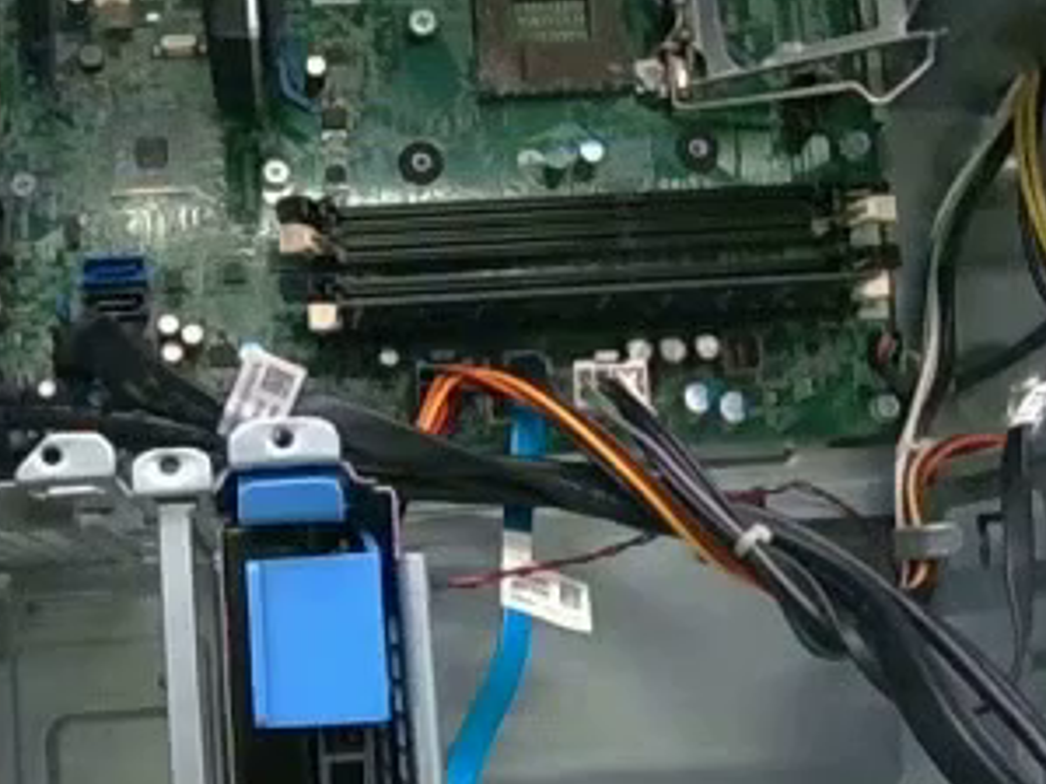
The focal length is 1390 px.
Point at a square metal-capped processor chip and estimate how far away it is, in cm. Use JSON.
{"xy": [550, 1], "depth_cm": 38.1}
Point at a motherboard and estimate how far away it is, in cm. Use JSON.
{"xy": [442, 1], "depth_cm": 38.1}
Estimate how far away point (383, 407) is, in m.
0.366
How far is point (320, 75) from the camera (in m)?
0.368
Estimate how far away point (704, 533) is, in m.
0.310
